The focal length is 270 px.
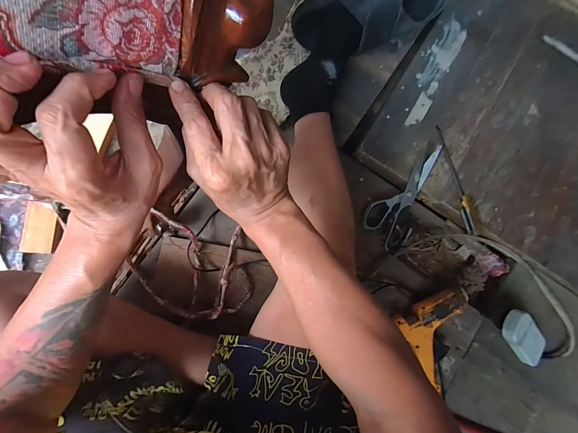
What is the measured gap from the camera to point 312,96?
0.490 metres

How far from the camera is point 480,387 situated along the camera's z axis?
1.714ft

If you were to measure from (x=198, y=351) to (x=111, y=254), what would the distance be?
8.57 inches

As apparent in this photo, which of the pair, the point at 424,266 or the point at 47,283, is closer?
the point at 47,283

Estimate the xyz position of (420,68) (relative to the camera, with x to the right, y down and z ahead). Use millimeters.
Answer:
(273, -307, 564)

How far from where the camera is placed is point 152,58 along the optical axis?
200mm

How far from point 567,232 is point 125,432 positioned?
84.1 cm

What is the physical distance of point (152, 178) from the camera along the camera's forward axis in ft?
0.743

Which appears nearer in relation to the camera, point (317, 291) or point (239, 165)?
point (239, 165)

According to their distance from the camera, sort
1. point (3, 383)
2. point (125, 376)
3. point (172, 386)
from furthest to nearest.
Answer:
point (172, 386) > point (125, 376) > point (3, 383)

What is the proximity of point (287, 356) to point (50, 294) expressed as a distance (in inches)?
9.27

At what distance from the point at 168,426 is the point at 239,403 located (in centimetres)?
14.9

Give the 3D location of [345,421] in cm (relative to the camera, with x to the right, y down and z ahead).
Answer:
(6.2, 22.3, 29.5)

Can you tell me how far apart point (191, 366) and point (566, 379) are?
69.3 centimetres

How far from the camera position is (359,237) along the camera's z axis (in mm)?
548

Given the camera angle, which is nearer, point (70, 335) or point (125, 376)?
point (70, 335)

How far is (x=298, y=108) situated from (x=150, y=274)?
0.407m

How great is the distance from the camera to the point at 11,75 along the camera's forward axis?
0.465ft

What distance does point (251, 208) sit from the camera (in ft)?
0.850

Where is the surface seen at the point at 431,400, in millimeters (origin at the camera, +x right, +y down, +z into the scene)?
(117, 151, 222)

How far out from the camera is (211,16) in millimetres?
200

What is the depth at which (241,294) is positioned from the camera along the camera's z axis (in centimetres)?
48.9

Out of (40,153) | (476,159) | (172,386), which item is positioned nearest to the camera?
(40,153)
